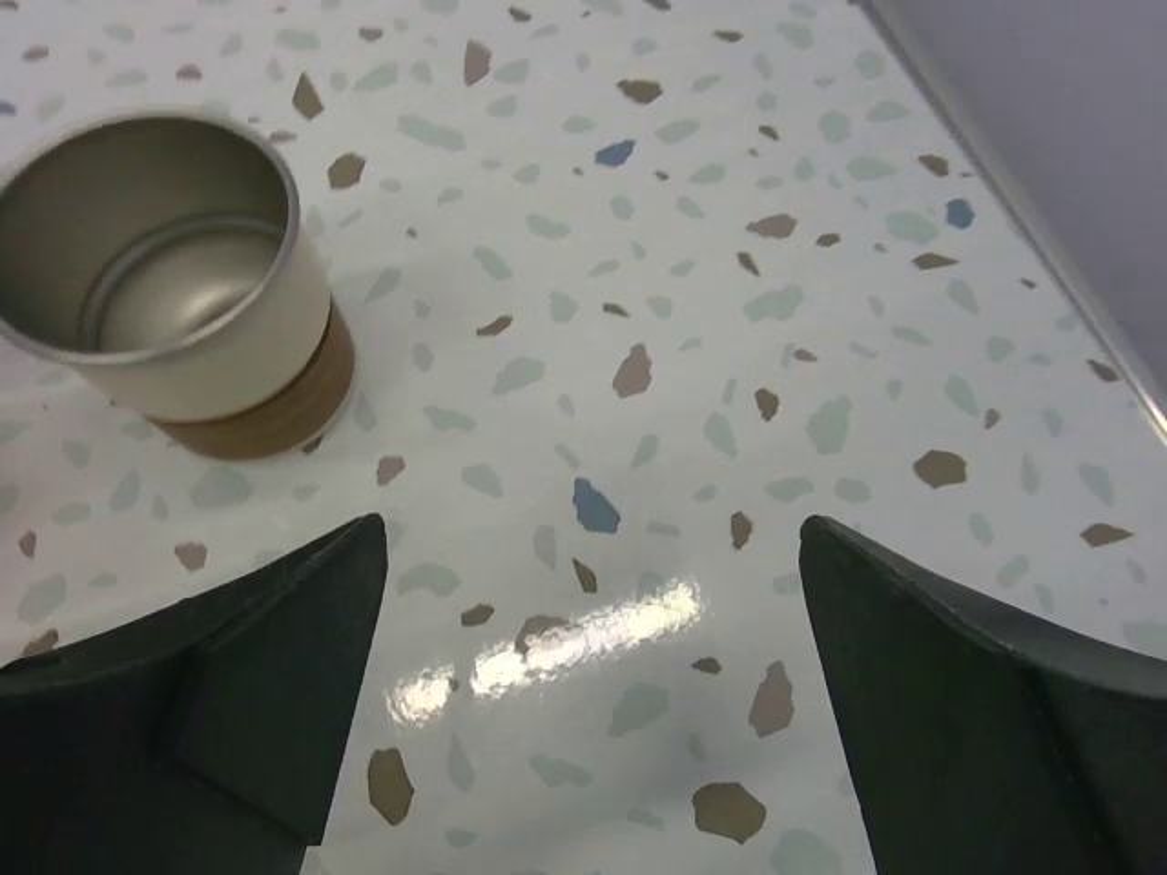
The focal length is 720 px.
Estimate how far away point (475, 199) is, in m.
0.29
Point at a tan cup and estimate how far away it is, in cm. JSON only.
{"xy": [165, 274], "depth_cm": 22.6}
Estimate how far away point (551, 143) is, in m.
0.30
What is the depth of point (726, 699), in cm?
21.8
